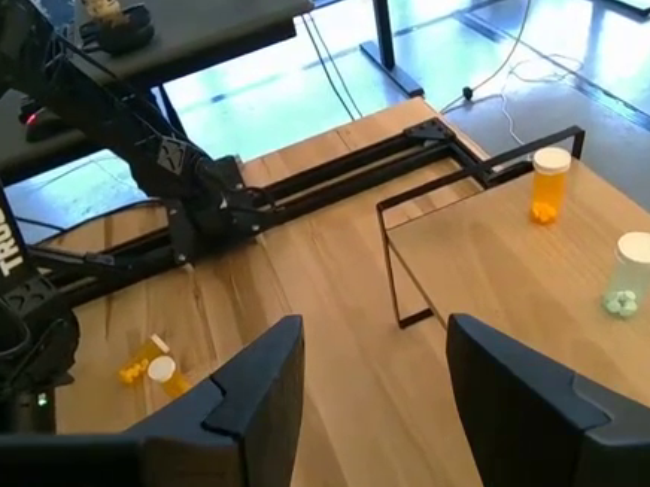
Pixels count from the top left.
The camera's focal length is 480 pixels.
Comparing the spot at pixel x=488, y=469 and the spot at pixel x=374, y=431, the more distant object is the spot at pixel x=374, y=431.
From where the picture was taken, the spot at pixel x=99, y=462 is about 0.034m away.
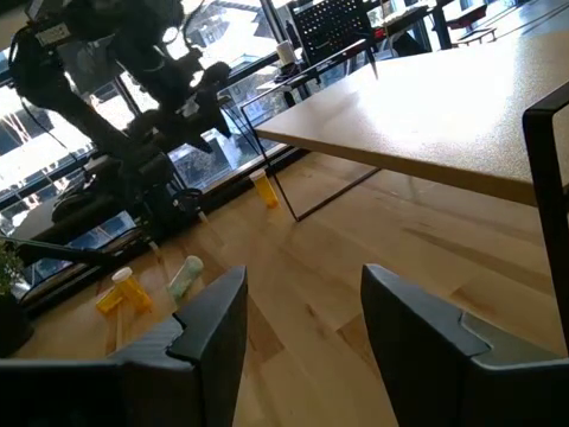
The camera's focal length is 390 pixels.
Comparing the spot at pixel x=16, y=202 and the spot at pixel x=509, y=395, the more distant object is the spot at pixel x=16, y=202.
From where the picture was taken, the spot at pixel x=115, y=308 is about 0.571m away.
